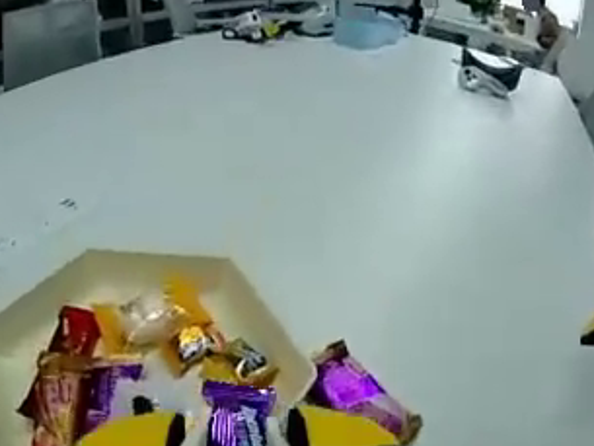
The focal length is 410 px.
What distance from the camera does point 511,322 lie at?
0.308 metres

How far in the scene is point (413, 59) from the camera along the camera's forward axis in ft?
3.686

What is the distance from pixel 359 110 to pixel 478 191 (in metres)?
0.277

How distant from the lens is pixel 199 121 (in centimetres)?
59.4

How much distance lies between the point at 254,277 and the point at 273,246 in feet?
0.147

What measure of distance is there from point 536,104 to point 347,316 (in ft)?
3.075

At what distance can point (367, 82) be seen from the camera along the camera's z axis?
0.841 meters

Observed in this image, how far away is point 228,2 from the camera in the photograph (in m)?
2.836

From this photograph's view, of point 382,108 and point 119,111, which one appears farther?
point 382,108

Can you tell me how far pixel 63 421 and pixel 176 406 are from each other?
6.4 centimetres

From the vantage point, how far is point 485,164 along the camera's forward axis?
55.7 centimetres

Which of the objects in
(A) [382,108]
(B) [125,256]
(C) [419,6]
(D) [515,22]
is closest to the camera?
(B) [125,256]

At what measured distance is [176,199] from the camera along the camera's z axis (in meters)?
0.414

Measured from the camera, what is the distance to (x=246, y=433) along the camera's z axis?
4.81 inches

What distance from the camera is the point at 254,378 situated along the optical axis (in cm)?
23.2

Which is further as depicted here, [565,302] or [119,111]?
[119,111]

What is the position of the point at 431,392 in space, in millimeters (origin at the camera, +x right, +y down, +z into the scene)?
(94, 112, 252)

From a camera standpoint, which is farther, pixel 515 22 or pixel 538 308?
pixel 515 22

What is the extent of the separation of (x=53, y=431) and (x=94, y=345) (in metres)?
0.077

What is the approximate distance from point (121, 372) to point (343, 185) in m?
0.320

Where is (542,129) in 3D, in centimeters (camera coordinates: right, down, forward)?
(53.0, -19.5, 74.7)

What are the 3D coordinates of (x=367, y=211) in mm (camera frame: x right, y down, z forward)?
(73, -12, 424)

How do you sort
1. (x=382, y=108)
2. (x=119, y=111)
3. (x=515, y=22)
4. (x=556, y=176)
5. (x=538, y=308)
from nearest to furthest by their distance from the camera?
(x=538, y=308), (x=556, y=176), (x=119, y=111), (x=382, y=108), (x=515, y=22)
